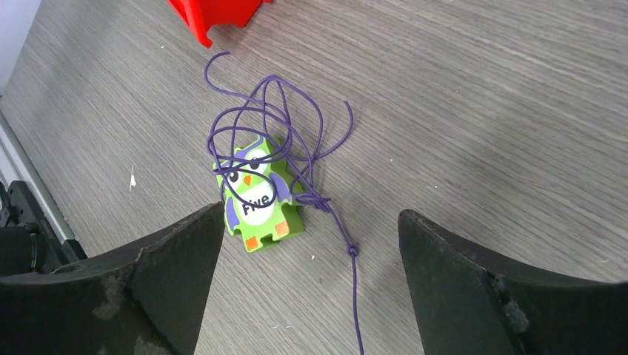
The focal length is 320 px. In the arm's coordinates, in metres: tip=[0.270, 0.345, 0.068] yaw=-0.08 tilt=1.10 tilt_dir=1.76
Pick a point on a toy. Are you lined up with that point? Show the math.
Toy: at (266, 225)
Going straight down, the gripper lands at: (350, 218)
Gap right in the image ~ -0.048 m
Gap up in the image ~ -0.005 m
Image right, in the arm's axes = (cos(yaw), sin(yaw)) = (cos(-0.08), sin(-0.08)) = (0.997, -0.080)
Image up, in the arm's axes = (-sin(yaw), cos(yaw)) = (0.080, 0.997)
Move = gap right * image right + gap up * image up = -0.048 * (0.997, -0.080) + (-0.005) * (0.080, 0.997) = (-0.048, -0.001) m
Goal = tip + move = (0.270, 0.345) + (-0.048, -0.001) = (0.222, 0.344) m
Distance to move = sqrt((-0.048)**2 + (-0.001)**2) = 0.048 m
Lined up (within 0.02 m)? 0.048 >= 0.02, so no
